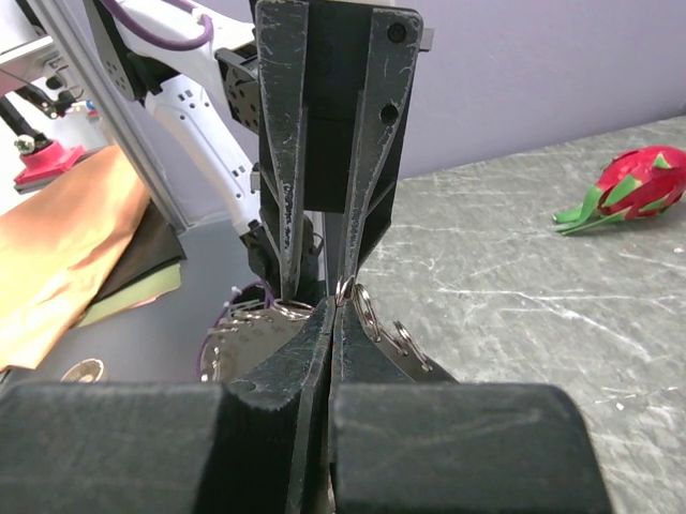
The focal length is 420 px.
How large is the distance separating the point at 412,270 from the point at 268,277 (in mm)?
212

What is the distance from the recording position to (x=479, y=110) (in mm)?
782

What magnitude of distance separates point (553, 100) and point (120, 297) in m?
0.859

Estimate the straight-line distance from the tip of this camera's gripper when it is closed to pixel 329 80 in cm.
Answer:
10.8

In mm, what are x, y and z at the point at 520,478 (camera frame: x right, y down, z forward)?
(12, 16, 30)

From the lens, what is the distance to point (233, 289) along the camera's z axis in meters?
0.674

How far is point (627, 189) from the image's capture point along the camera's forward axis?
55.4 cm

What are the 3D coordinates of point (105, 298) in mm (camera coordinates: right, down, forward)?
(-428, 76, 729)

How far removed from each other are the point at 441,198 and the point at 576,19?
370 millimetres

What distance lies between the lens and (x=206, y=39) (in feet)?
1.136

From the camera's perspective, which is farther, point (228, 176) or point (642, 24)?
point (642, 24)

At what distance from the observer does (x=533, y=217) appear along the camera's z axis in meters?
0.654

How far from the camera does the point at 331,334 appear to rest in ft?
0.355

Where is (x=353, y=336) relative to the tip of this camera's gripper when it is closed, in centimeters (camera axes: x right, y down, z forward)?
(0.6, 0.2, -4.3)

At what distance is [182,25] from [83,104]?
105.9 centimetres

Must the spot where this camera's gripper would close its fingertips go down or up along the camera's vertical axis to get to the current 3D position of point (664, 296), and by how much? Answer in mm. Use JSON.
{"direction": "down", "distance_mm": 31}

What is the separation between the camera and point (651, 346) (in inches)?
17.87

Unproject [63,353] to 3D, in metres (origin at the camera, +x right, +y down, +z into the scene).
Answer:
(-0.446, 0.154, 0.647)

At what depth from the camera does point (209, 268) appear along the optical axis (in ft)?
2.411

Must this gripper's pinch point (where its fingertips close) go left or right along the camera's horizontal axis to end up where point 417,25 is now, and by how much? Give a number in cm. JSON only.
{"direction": "right", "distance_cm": 3.3}

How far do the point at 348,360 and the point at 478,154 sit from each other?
822mm

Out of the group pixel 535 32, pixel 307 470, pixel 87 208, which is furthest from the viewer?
pixel 87 208

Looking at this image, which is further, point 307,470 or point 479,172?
point 479,172

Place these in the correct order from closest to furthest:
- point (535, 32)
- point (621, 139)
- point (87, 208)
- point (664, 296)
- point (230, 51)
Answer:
point (230, 51) → point (664, 296) → point (535, 32) → point (621, 139) → point (87, 208)

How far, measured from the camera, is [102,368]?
590 millimetres

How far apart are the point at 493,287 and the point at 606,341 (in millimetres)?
146

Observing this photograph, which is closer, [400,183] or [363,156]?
[363,156]
